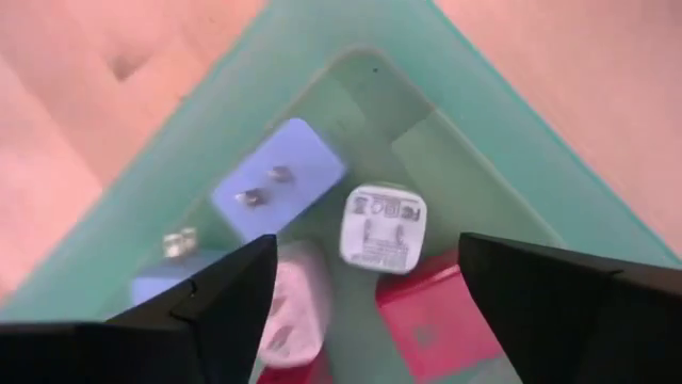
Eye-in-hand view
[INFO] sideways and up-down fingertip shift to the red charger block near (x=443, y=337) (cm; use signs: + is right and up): [3.4, -5.6]
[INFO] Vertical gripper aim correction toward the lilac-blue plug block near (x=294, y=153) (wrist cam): up
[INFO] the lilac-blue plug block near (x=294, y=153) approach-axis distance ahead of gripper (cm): 2.2
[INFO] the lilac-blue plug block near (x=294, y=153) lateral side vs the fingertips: left
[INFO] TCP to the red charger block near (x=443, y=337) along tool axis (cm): 2.2
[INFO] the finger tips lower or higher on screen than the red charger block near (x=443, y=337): higher
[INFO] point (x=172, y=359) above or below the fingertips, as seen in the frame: below
